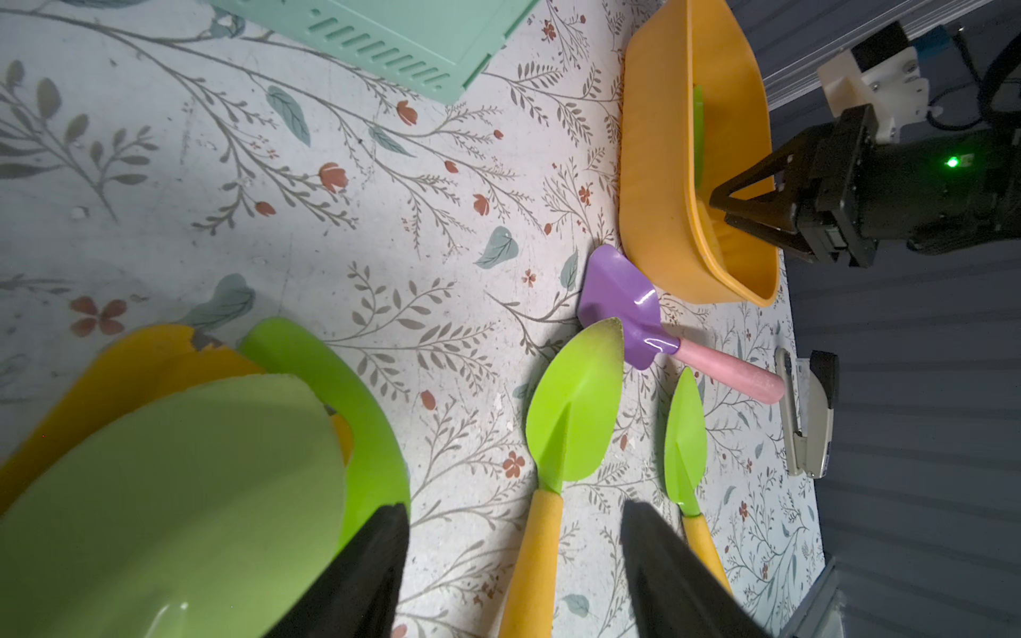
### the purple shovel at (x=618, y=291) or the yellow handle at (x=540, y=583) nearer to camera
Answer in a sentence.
For the purple shovel at (x=618, y=291) versus the yellow handle at (x=540, y=583), closer to the camera is the yellow handle.

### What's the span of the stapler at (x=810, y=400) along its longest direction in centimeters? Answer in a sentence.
The object referred to as the stapler at (x=810, y=400) is roughly 13.5 cm long.

